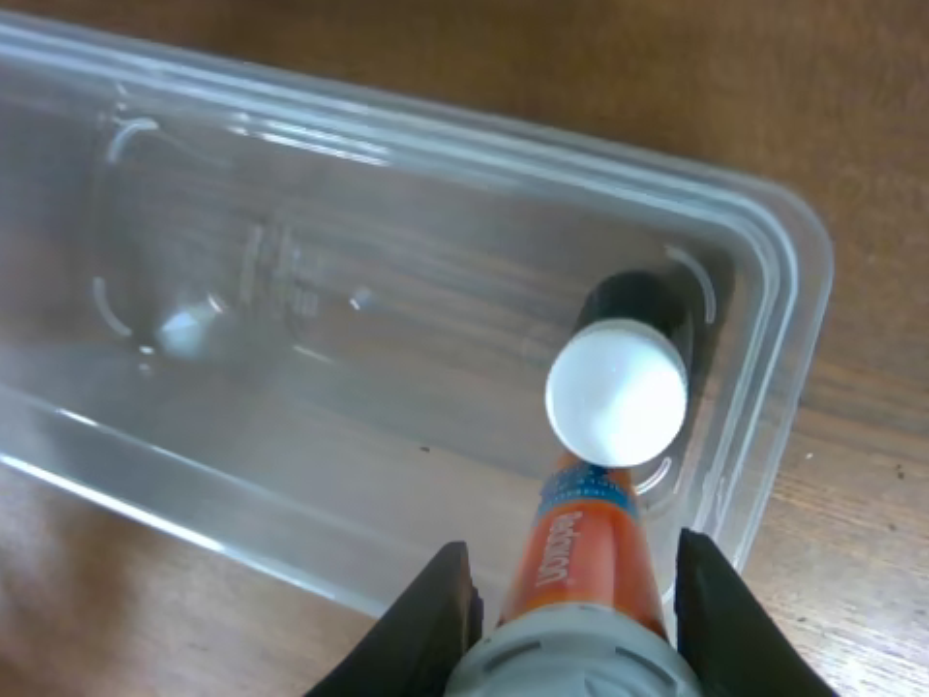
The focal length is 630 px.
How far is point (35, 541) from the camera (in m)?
0.335
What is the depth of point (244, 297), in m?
0.285
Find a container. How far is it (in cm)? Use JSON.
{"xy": [271, 262], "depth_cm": 28.0}
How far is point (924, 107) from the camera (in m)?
0.213
